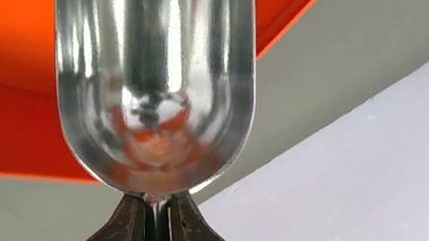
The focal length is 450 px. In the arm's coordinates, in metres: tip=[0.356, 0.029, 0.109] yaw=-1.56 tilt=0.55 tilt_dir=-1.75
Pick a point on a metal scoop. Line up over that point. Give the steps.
Metal scoop: at (151, 9)
Spot straight below the gripper: (53, 32)
Error right in the image ≈ 0.015 m
Error up in the image ≈ 0.052 m
Image right, in the arm's axes = (cos(yaw), sin(yaw)) = (cos(-1.56), sin(-1.56)) = (0.011, -1.000)
Image up, in the arm's axes = (-sin(yaw), cos(yaw)) = (1.000, 0.011)
Move = error right * image right + error up * image up = 0.015 * (0.011, -1.000) + 0.052 * (1.000, 0.011) = (0.052, -0.014) m
Target = tip + move = (0.356, 0.029) + (0.052, -0.014) = (0.408, 0.015) m
Length of the move = sqrt(0.052^2 + (-0.014)^2) = 0.054 m
Lined up already (within 0.02 m)? 0.054 >= 0.02, so no
